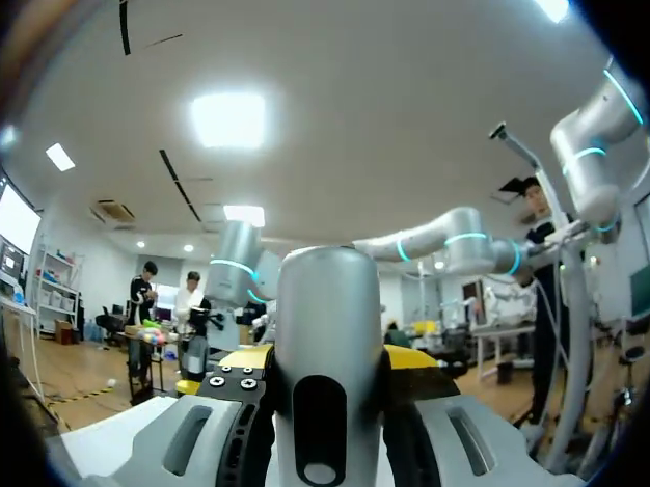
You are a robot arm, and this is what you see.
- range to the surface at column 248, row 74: 1.25 meters.
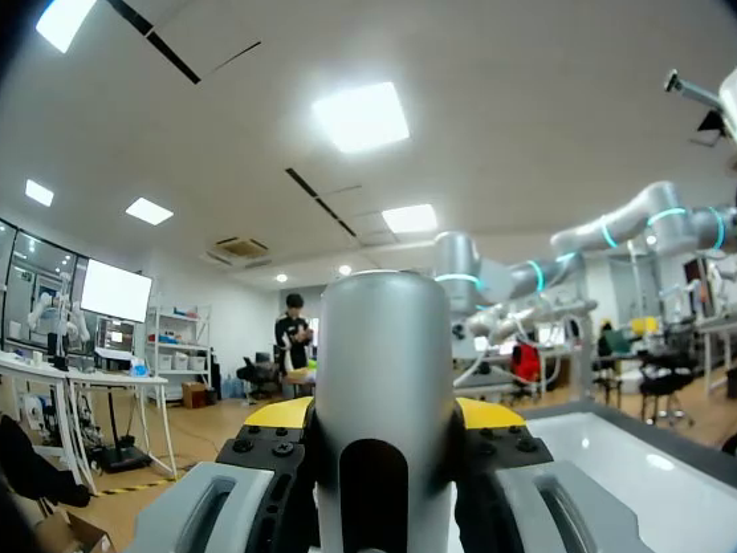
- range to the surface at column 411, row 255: 4.61 meters.
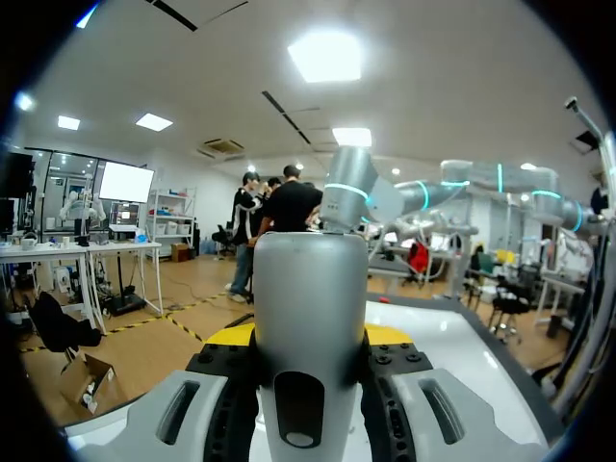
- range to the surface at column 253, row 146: 3.82 meters.
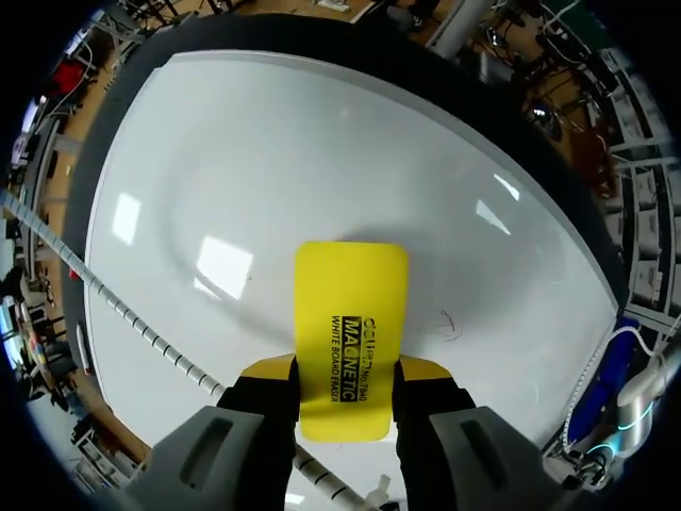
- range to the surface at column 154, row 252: 0.14 meters.
